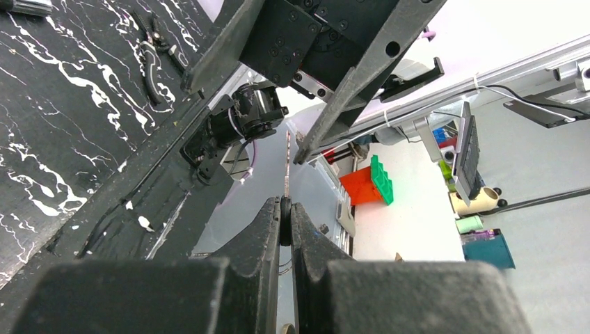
**What's the depth to the surface at (x=126, y=202) in mm? Format: JSON**
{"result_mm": 387}

**Work out whether the surface at (x=188, y=48) or the surface at (x=451, y=96) is the more distant one. Format: JSON**
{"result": "surface at (x=451, y=96)"}

**What distance separates the surface at (x=554, y=197) from the camera in mm? Format: JSON**
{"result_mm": 2322}

**how far the surface at (x=489, y=253) from the surface at (x=126, y=202)
Measure in mm. Format: JSON**
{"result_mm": 2521}

**Range to the surface at (x=218, y=177) in mm? Format: JSON**
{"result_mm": 536}

